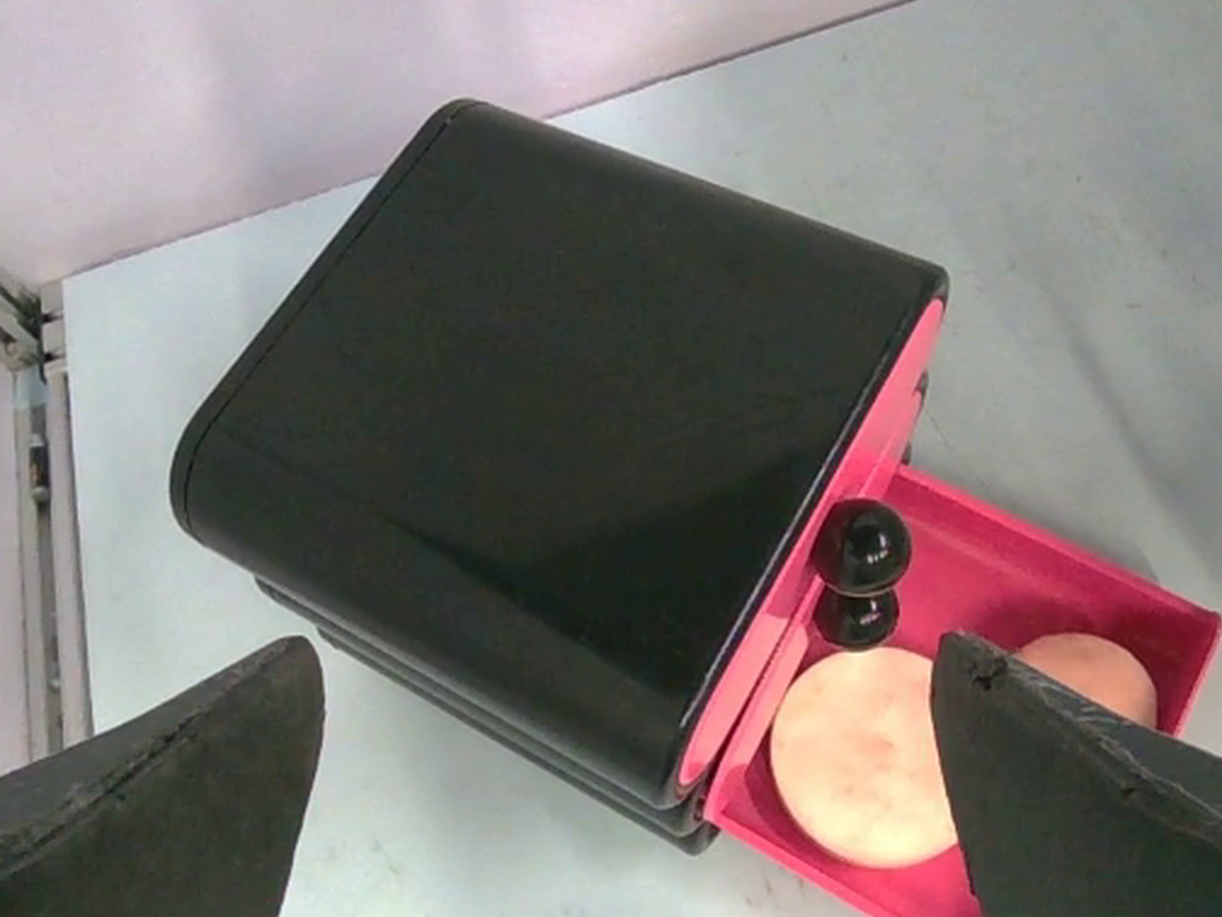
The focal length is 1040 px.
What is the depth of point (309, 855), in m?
0.465
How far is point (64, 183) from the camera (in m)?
0.585
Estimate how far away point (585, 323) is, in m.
0.340
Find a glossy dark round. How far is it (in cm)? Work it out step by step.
Pixel: (861, 542)
Endpoints: (863, 500), (863, 595)
Size in the image = 595 - 500 = 95 px
True size: about 2.9 cm
Distance = focal length * true size / size in the image = 1040 * 2.9 / 95 = 31.7 cm
